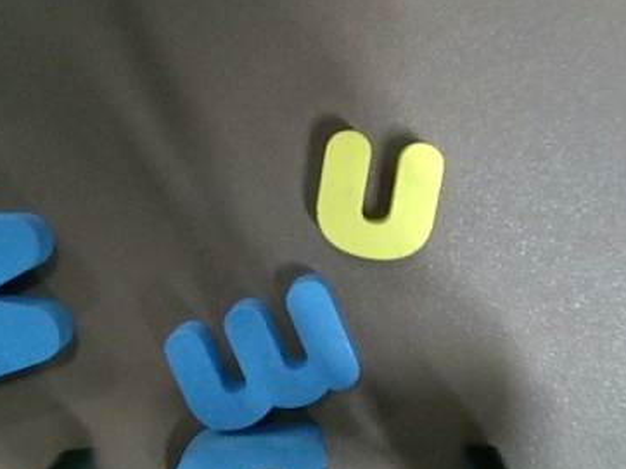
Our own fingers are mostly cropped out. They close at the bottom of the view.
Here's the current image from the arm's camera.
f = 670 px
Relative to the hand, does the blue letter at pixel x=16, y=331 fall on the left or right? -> left
